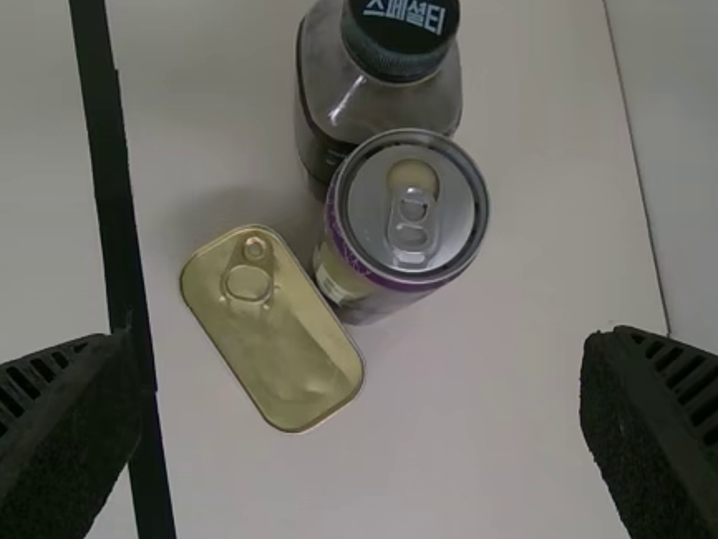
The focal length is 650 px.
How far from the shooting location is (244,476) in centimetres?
34.5

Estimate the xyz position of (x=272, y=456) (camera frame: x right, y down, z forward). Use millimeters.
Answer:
(-46, 101, 349)

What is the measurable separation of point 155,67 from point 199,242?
0.103 metres

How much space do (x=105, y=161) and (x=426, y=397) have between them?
0.716 feet

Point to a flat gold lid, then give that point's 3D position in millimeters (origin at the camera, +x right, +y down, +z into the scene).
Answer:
(276,349), at (-39, 38, 312)

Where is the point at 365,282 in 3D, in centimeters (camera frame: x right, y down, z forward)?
(0.3, 0.5, 23.3)

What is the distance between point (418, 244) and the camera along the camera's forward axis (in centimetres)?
22.2

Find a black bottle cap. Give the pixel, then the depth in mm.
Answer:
[402, 17], 220 mm

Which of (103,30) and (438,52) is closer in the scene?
(438,52)

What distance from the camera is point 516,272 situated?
15.14 inches

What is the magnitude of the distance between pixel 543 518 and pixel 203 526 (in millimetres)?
189

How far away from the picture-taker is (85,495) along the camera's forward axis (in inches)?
3.78

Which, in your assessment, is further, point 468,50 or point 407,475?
point 468,50

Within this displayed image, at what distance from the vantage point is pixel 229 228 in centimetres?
36.7

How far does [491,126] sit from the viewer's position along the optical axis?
398 millimetres

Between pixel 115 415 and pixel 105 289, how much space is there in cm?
26.4

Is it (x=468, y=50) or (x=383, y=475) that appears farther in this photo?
(x=468, y=50)

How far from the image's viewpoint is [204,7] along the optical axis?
387 mm

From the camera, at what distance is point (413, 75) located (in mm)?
231
